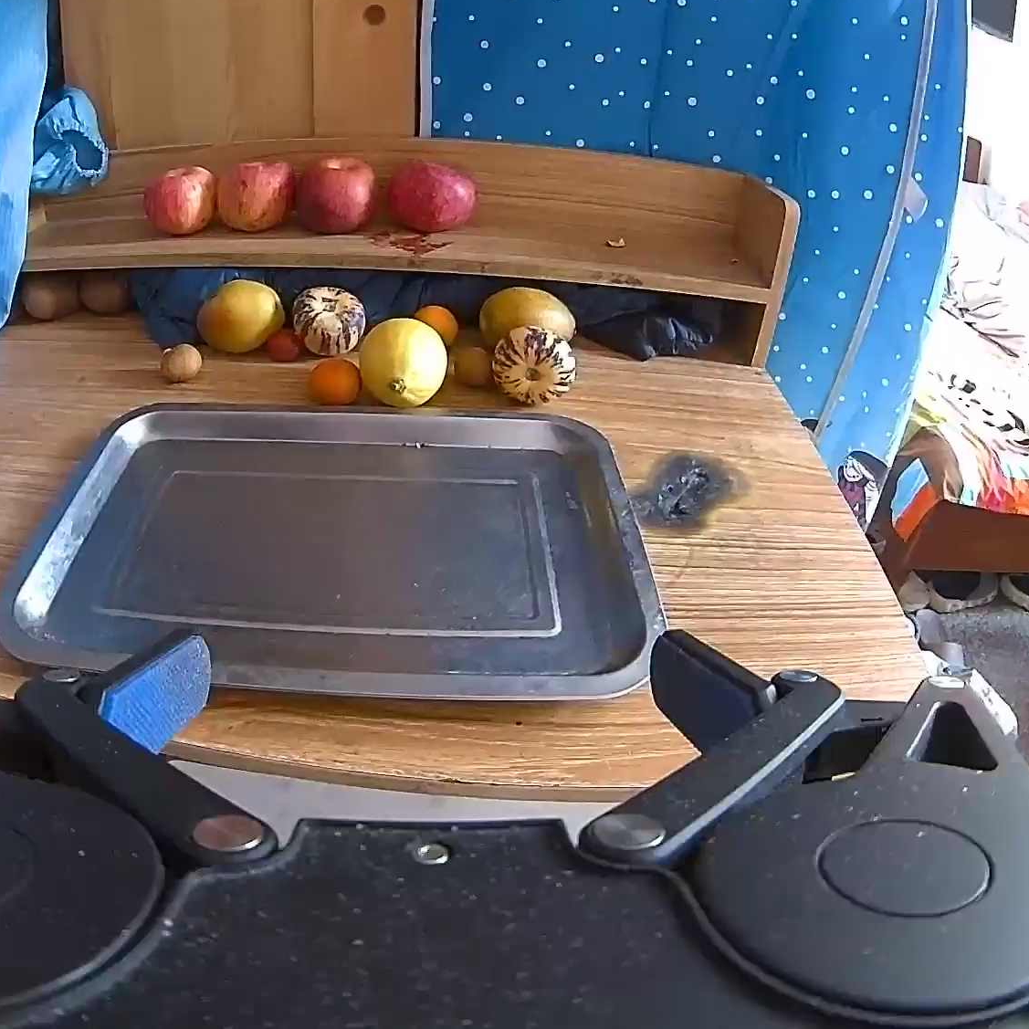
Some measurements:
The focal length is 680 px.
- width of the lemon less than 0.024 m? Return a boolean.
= false
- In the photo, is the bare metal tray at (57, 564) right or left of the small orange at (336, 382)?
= left
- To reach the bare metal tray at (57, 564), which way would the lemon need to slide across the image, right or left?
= left
